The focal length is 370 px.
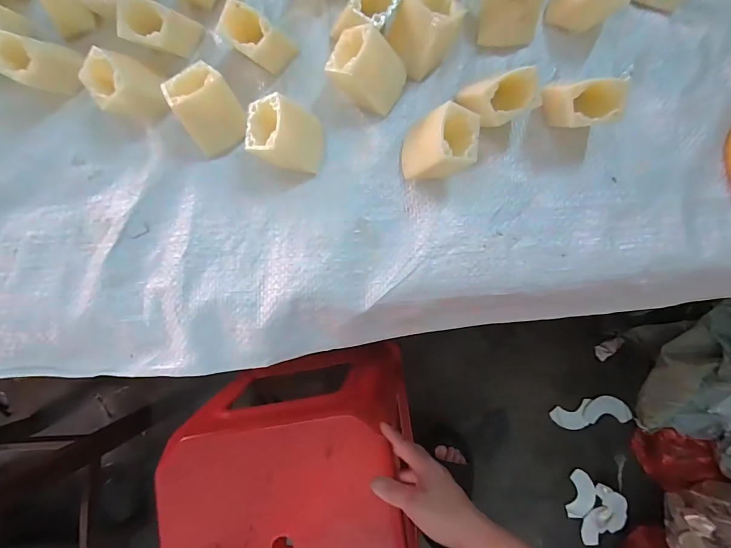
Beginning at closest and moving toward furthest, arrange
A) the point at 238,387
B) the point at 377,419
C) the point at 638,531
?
1. the point at 377,419
2. the point at 238,387
3. the point at 638,531

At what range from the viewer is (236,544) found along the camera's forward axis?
454 millimetres

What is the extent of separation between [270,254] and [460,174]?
137 mm

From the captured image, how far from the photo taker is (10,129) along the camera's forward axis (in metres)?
0.260

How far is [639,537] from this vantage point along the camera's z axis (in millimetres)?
842

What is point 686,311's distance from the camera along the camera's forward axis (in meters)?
0.638

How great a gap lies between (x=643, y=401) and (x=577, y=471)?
278mm

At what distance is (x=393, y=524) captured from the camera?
0.445m

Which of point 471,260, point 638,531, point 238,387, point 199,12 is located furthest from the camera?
point 638,531

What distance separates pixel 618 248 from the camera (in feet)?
0.768

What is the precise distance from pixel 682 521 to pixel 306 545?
76.7 centimetres

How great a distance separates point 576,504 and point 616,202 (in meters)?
0.937

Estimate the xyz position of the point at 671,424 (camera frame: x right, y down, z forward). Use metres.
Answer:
(0.611, 0.299, 0.738)

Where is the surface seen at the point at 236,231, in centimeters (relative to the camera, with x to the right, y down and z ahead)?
(-8.5, -2.9, 24.5)

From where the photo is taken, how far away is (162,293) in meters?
0.240

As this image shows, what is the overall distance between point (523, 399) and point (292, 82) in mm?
898

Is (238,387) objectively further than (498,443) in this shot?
No

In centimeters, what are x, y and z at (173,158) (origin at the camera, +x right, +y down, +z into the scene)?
(-13.2, -7.9, 25.3)

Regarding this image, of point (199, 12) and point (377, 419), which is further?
point (377, 419)

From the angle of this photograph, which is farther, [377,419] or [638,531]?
[638,531]

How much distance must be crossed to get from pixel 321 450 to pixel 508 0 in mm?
474

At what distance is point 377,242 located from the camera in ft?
0.793

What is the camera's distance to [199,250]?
243 millimetres
